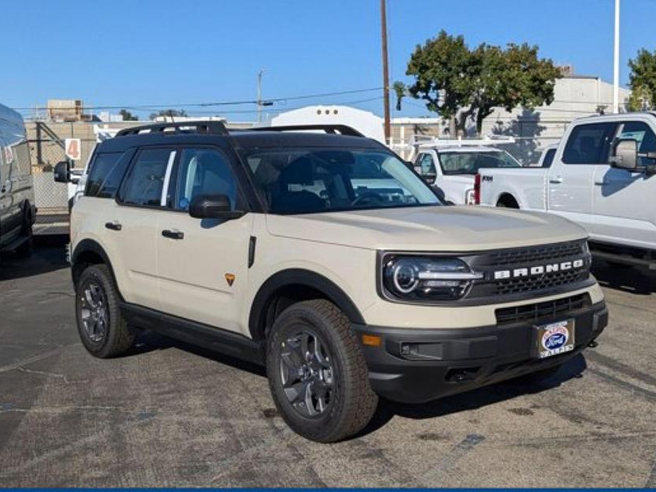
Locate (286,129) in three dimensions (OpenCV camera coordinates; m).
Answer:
(-0.33, -0.93, 6.14)

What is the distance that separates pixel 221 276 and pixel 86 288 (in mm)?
2151

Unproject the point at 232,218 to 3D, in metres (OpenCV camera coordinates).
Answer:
(-0.62, -0.18, 5.02)

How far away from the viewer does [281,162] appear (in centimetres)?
530

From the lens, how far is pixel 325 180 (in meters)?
5.36

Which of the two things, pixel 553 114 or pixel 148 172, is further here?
pixel 553 114

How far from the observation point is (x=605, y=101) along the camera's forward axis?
5112 centimetres

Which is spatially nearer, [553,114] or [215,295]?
[215,295]

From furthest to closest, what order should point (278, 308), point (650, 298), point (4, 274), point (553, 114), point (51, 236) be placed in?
point (553, 114) → point (51, 236) → point (4, 274) → point (650, 298) → point (278, 308)

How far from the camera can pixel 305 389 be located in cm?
458

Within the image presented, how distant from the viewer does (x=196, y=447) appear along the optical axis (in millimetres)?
4590

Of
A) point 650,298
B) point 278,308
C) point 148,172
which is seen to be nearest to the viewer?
point 278,308

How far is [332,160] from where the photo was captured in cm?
552

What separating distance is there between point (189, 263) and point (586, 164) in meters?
5.91

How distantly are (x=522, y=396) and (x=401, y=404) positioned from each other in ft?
2.84

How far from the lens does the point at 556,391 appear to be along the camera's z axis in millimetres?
5565

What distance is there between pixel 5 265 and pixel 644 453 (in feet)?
39.1

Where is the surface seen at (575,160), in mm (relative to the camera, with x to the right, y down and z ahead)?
(3065, -1067, 9719)

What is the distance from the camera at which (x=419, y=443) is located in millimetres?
4594

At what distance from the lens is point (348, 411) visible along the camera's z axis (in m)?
4.27

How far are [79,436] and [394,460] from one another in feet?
6.46

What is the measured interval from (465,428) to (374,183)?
1.83 metres

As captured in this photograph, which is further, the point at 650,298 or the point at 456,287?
the point at 650,298
